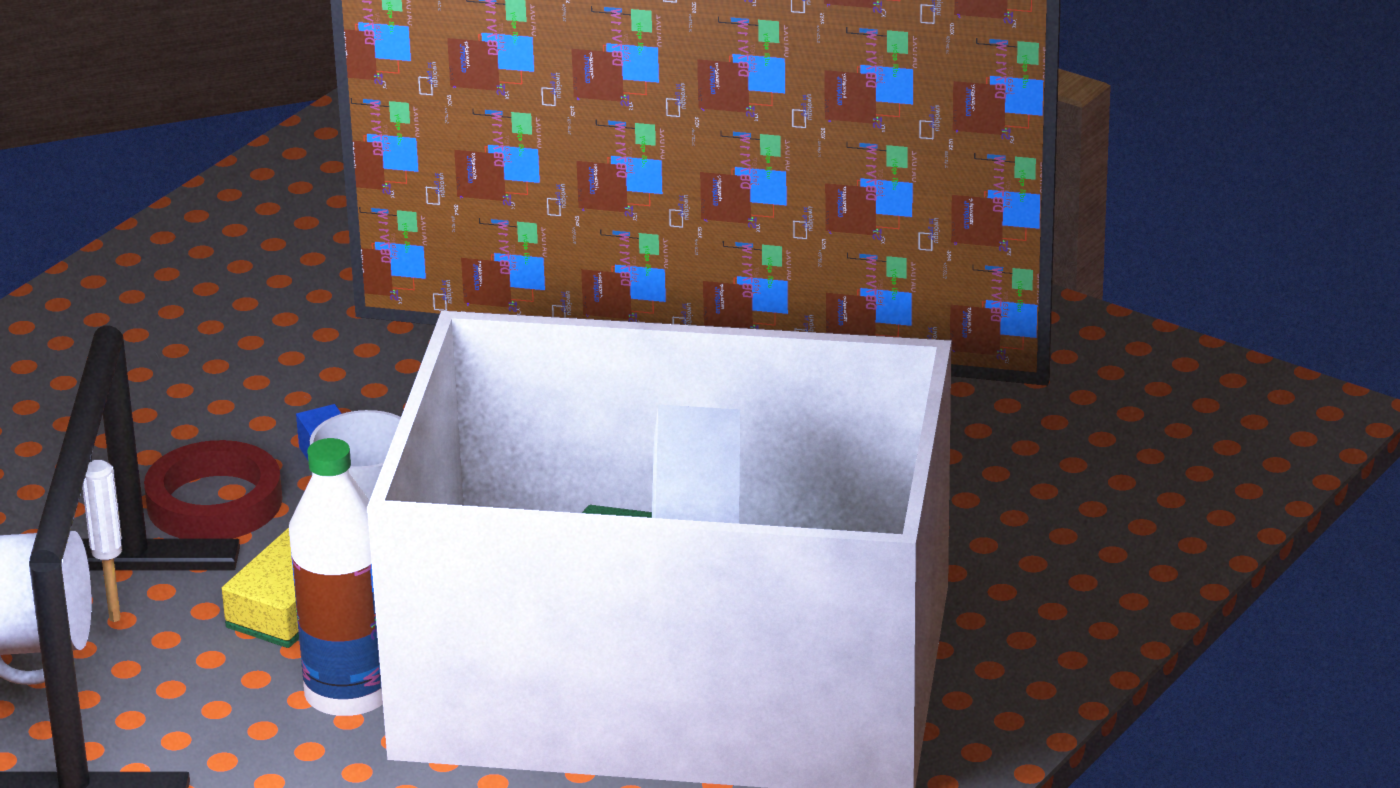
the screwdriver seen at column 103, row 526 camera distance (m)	2.99
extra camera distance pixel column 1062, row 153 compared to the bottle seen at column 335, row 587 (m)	1.32
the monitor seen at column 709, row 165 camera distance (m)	3.07
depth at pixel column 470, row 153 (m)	3.11
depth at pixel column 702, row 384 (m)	3.04
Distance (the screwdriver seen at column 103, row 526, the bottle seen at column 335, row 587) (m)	0.19
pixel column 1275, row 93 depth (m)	5.55
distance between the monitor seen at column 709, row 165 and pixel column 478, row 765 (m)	0.48
